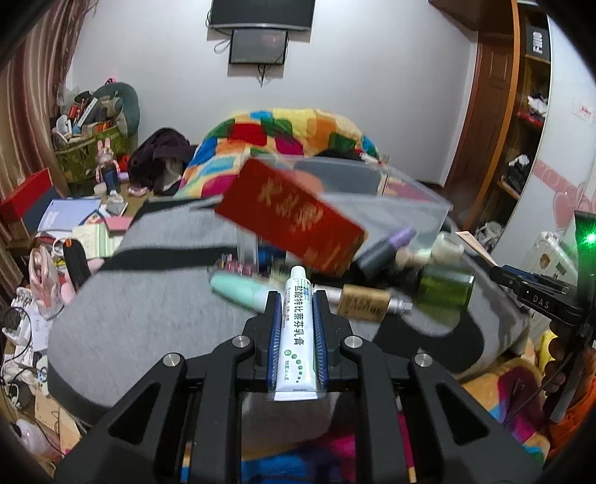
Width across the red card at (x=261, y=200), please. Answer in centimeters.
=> 5.1 centimeters.
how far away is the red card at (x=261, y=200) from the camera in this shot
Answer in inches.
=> 6.7 inches.
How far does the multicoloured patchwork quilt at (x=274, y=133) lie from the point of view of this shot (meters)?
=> 0.856 meters.
